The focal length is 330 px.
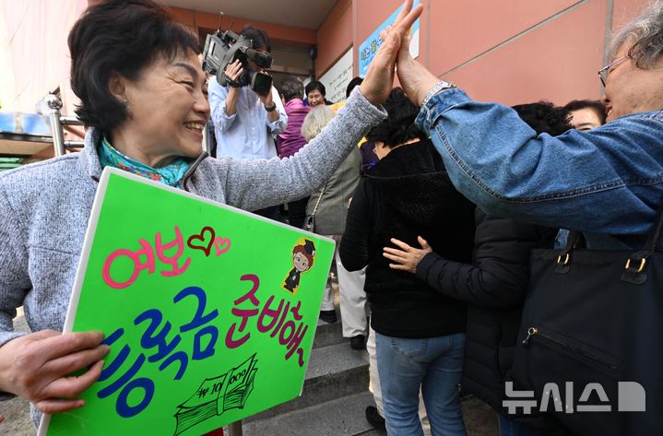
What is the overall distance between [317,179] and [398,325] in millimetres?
688

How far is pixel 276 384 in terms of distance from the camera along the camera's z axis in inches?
35.2

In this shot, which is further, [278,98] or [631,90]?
[278,98]

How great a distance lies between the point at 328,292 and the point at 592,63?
230 cm

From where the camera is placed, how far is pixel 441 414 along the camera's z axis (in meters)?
1.44

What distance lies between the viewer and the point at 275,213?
265 cm

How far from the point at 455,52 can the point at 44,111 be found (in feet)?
10.6

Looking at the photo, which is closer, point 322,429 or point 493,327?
point 493,327

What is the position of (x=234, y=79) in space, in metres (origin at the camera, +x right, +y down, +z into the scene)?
(-0.64, -0.92, 2.19)

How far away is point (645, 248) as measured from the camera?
2.19 feet

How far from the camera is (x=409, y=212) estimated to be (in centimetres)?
127

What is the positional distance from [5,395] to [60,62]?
8.84m

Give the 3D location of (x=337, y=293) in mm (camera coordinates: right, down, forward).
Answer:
(68, 799, 3486)

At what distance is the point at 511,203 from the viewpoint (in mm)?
676

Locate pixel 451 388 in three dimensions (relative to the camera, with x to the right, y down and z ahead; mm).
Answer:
(516, 734, 1420)

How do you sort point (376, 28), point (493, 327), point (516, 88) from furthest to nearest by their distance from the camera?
point (376, 28)
point (516, 88)
point (493, 327)

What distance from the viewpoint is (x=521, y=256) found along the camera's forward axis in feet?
3.65

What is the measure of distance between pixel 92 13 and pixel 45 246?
0.58m

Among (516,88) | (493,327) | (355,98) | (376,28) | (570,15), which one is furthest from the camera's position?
(376,28)

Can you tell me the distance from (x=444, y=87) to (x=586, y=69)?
175cm

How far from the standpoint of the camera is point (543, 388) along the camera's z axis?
859mm

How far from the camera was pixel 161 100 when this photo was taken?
2.71 ft

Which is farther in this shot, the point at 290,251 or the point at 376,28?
the point at 376,28
